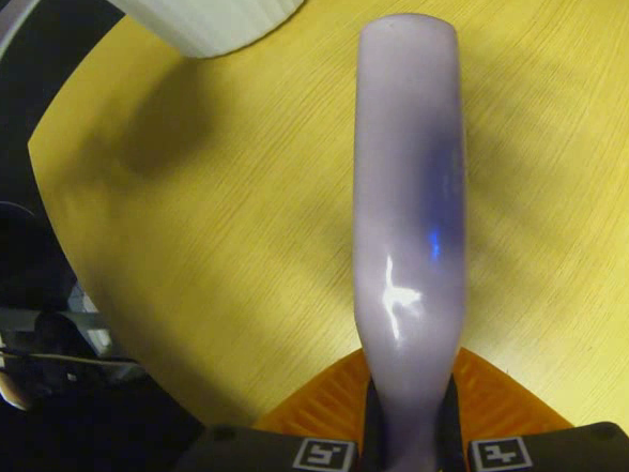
**distance from camera to point (628, 229) (inches)? Round it. Number only.**
5

**distance from camera to point (419, 214) (inches)? Round it. Number only.**
3

**Can you tell me whether point (515, 458) or point (570, 89) is closer to the camera?**
point (515, 458)

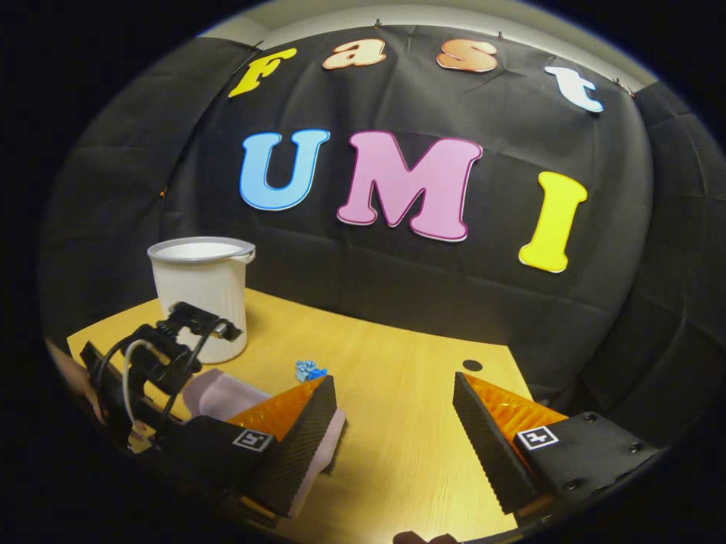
**distance from camera to point (459, 204) (inches)? Round it. Number only.**
21

**distance from camera to point (590, 326) (inches)? Round it. Number only.**
19

**Can you tell me whether point (337, 361) or point (557, 418) is closer to the camera?**
point (557, 418)

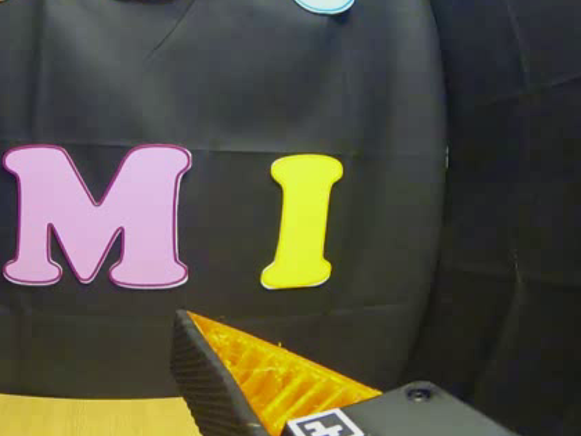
**distance from camera to point (60, 391) (inches)? Round it. Number only.**
20

**distance from camera to point (163, 388) (inches)? Round it. Number only.**
22

**Can you tell me whether point (42, 285) or point (321, 202) is closer to the camera?**
point (42, 285)

